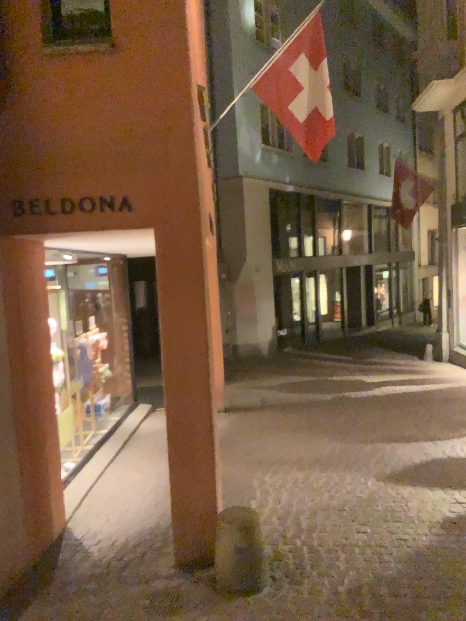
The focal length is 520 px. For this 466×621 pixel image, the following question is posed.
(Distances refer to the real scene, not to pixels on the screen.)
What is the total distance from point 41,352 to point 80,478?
175cm

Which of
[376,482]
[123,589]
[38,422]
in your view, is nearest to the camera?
[123,589]

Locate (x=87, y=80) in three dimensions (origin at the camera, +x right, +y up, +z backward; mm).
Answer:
(-846, 1310, -3053)

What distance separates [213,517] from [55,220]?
2.05 metres

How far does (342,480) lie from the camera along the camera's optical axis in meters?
4.76

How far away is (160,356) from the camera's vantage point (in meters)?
3.19

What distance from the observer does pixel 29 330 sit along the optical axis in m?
3.43

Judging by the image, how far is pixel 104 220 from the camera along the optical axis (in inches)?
123

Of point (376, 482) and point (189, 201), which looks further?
point (376, 482)

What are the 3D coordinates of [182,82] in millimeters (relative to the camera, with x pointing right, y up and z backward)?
(-292, 1295, -3051)

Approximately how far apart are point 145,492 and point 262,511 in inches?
42.5

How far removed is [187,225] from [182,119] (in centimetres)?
63

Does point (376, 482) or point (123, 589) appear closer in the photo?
point (123, 589)

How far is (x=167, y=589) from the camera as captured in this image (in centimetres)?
304

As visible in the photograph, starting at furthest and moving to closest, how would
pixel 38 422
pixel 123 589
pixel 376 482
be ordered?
pixel 376 482 > pixel 38 422 > pixel 123 589

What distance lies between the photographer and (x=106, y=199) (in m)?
3.11

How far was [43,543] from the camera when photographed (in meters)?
3.57

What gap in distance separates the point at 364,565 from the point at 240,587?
0.83 meters

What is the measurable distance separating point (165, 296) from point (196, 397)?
25.7 inches

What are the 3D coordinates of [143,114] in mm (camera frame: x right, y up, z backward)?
(-522, 1116, -3068)

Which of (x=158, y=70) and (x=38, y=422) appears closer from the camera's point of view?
(x=158, y=70)

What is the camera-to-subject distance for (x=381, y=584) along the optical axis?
3.05m

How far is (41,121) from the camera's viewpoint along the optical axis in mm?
3062
